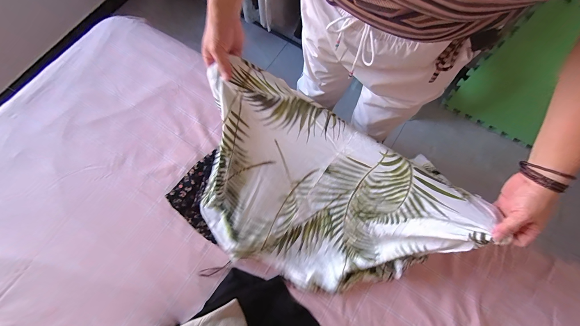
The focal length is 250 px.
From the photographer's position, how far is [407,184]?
0.475m

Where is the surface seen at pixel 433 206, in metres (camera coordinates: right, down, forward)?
(0.275, 0.083, 0.477)

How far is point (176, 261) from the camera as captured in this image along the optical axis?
654 mm

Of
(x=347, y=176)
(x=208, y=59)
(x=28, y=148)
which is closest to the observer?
(x=208, y=59)

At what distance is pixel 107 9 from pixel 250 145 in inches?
63.36

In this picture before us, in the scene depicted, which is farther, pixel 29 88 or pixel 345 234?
pixel 29 88

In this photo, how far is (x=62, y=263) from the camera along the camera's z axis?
2.080 feet

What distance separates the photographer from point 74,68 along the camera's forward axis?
82.4cm

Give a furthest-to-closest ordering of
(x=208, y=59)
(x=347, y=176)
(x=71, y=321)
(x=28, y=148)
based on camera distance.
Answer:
(x=28, y=148) > (x=71, y=321) > (x=347, y=176) > (x=208, y=59)

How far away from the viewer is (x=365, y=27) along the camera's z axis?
0.408 m

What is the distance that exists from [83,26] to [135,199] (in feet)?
4.591

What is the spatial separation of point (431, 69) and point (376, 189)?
25.0cm

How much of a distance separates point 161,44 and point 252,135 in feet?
1.985

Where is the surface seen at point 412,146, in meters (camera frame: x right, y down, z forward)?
(0.654, -0.089, 1.334)

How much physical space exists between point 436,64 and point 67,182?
959mm

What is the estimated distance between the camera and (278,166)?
0.586m

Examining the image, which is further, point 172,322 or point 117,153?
point 117,153

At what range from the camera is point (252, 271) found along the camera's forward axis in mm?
650

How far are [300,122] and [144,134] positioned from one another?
0.529 meters

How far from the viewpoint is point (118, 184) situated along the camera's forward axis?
705 millimetres

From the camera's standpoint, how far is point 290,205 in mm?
624

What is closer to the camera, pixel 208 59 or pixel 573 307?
pixel 208 59

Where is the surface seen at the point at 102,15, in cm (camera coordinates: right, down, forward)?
(-110.6, -87.1, 147.2)
